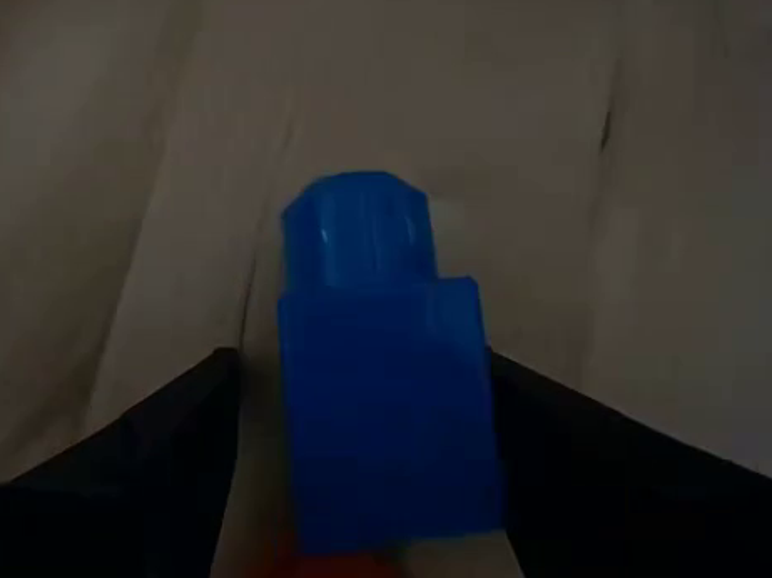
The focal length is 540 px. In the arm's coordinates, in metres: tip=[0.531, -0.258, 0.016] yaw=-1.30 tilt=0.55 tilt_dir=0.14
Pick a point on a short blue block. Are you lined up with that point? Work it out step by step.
Short blue block: pixel (386, 371)
Going straight down, the gripper lands at: (357, 378)
Gap right in the image ~ 0.000 m
Gap up in the image ~ 0.000 m
Image right, in the arm's axes = (cos(yaw), sin(yaw)) = (cos(-1.30), sin(-1.30)) = (0.267, -0.964)
Image up, in the arm's axes = (-sin(yaw), cos(yaw)) = (0.964, 0.267)
Move = gap right * image right + gap up * image up = 0.000 * (0.267, -0.964) + 0.000 * (0.964, 0.267) = (0.000, 0.000) m
New position = tip + move = (0.531, -0.258) + (0.000, 0.000) = (0.531, -0.258) m
Length of the move = sqrt(0.000**2 + 0.000**2) = 0.000 m
Lined up (within 0.02 m)? 0.000 < 0.02, so yes
